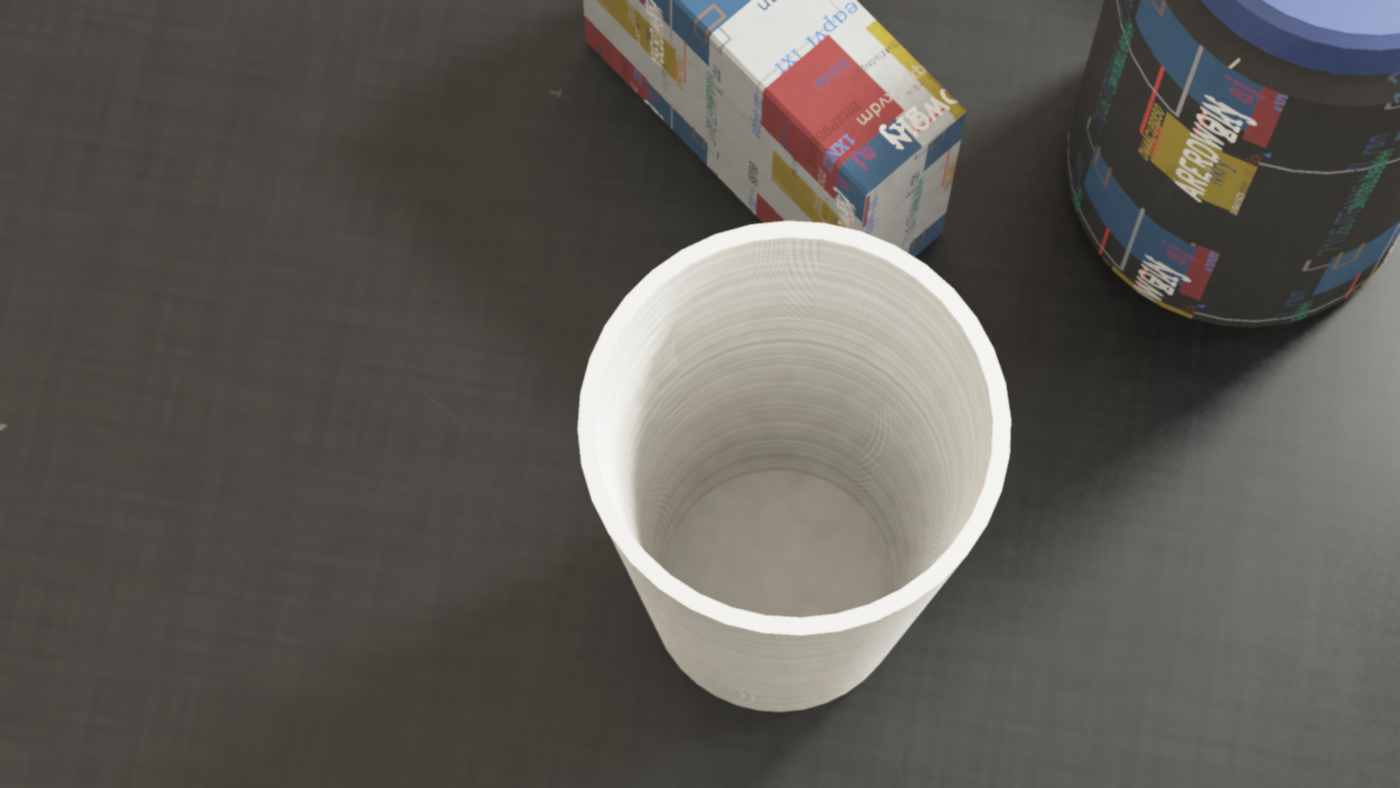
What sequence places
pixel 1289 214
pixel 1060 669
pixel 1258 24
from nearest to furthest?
1. pixel 1258 24
2. pixel 1289 214
3. pixel 1060 669

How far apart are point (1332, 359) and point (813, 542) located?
0.117 m

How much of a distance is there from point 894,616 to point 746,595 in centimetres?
10.8

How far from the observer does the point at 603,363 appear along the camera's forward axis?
610 mm

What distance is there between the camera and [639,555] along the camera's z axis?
0.599 meters

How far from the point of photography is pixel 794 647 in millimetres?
611

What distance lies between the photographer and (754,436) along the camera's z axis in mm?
700

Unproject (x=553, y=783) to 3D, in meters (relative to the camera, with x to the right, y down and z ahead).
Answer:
(-0.030, 0.079, 0.702)

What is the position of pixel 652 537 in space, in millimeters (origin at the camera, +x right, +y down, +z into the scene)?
(-9, 29, 690)

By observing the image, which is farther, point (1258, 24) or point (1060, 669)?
point (1060, 669)

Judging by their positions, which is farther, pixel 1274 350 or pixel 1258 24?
pixel 1274 350

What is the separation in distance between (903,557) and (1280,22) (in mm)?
153

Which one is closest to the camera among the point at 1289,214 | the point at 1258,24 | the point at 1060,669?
the point at 1258,24

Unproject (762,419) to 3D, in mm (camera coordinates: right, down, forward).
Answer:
(12, 5, 692)

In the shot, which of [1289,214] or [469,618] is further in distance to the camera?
[469,618]

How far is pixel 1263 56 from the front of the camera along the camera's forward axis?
0.609m

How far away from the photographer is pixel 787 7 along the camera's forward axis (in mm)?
678

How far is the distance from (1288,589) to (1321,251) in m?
0.075

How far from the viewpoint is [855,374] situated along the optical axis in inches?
26.15

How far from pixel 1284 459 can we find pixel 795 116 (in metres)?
0.134

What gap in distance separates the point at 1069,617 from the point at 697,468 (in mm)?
84

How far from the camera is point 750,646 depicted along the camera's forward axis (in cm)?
61.6

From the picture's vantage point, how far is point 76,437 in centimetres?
72.4
